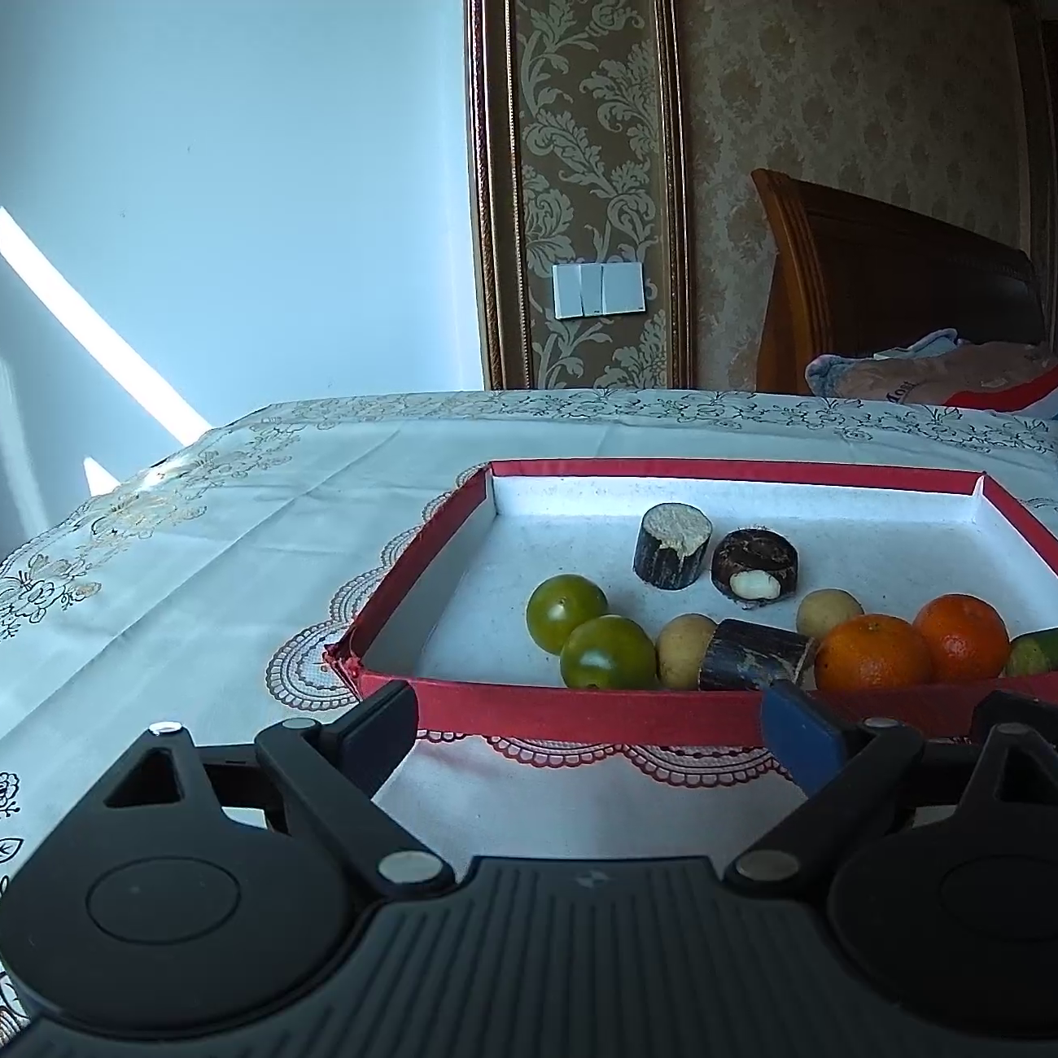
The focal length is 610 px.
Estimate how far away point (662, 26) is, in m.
0.81
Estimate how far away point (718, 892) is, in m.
0.05
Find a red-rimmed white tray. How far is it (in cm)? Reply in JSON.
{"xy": [902, 538], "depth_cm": 32.3}
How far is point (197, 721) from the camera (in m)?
0.21
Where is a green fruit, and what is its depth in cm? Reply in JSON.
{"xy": [608, 652], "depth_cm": 21.3}
